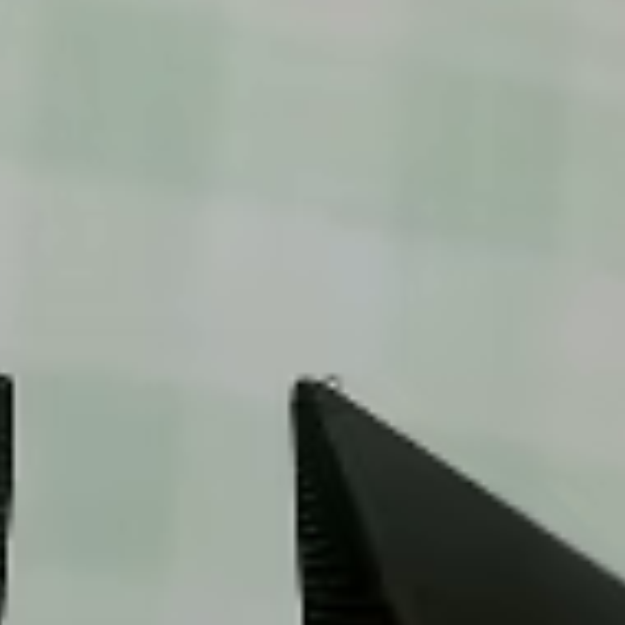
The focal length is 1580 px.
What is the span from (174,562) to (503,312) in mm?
89

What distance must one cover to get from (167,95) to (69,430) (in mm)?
73

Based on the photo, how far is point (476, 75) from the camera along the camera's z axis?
35.0cm

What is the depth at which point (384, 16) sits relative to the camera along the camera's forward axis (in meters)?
0.34

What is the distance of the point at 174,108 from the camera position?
331 millimetres

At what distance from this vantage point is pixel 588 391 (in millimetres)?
353

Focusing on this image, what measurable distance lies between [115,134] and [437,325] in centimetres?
8.0

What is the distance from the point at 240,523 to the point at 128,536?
23 millimetres

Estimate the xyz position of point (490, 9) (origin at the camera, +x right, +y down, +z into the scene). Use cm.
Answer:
(3.9, -6.7, 35.2)

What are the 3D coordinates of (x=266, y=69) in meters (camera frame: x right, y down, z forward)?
(-0.010, -0.052, 0.337)

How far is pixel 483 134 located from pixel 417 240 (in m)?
0.03

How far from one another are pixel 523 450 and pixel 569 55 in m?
0.09

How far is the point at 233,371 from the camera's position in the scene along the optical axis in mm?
332

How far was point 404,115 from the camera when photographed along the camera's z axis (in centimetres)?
34.5

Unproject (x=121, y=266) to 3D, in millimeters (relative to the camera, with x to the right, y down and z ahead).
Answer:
(-39, -9, 327)

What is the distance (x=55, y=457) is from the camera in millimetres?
321

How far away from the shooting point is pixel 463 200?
1.141 ft

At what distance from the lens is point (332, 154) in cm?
34.0
